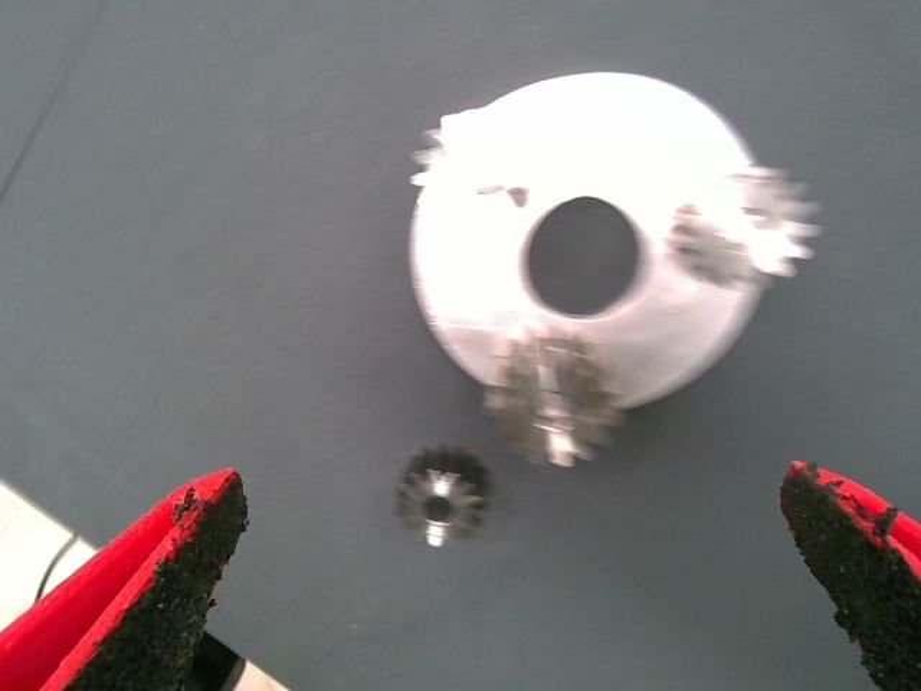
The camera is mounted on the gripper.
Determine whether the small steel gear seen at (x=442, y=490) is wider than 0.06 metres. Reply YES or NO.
NO
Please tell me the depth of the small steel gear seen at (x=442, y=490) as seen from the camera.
~266 millimetres
